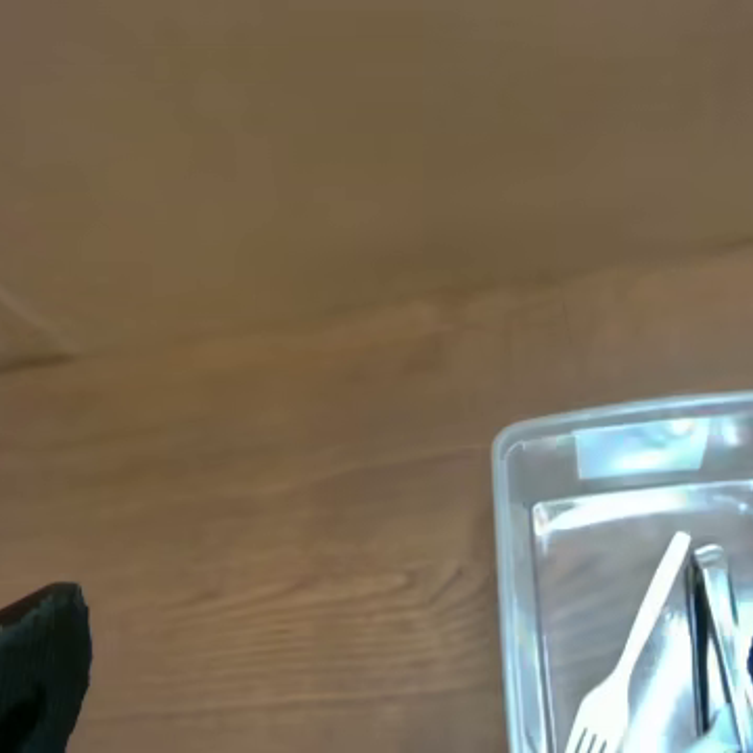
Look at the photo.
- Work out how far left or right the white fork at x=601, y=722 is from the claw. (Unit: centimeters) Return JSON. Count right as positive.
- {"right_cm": 10.3}
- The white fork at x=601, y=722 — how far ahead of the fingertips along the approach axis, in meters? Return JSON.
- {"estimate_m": 0.193}
